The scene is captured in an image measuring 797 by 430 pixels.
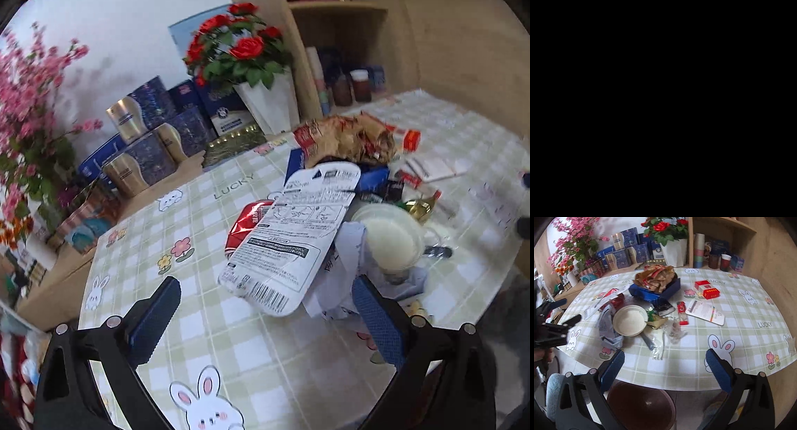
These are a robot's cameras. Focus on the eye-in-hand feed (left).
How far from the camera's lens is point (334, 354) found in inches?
6.52

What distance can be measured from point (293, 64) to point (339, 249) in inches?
22.69

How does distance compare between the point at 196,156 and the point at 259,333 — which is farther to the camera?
the point at 196,156

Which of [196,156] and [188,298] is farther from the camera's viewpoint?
[196,156]

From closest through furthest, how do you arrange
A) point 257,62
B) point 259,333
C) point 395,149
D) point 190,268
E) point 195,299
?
point 259,333
point 395,149
point 195,299
point 190,268
point 257,62

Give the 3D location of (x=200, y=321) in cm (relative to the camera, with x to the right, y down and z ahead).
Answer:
(-8.0, 13.2, 23.6)

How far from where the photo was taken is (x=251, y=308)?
0.232m

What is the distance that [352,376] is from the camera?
0.471ft

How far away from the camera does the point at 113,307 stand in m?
0.293

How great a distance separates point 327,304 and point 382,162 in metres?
0.194

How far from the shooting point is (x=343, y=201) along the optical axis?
0.184 metres

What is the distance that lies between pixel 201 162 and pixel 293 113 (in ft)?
1.077

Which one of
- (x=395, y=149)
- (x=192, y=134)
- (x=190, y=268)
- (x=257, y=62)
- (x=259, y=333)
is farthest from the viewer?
(x=192, y=134)

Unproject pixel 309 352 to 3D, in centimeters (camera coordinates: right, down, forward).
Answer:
(4.4, 13.5, 17.6)

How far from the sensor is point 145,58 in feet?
1.872

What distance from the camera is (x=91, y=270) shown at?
0.398 m

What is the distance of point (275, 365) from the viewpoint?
0.175m

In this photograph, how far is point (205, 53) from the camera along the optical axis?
393mm

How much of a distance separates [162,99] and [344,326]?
2.457 ft

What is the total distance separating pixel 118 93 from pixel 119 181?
0.374 metres

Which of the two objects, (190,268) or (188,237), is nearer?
(190,268)

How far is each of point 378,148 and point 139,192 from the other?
29.74 inches

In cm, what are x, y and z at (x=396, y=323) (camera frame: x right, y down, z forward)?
(5.2, 4.3, 6.5)
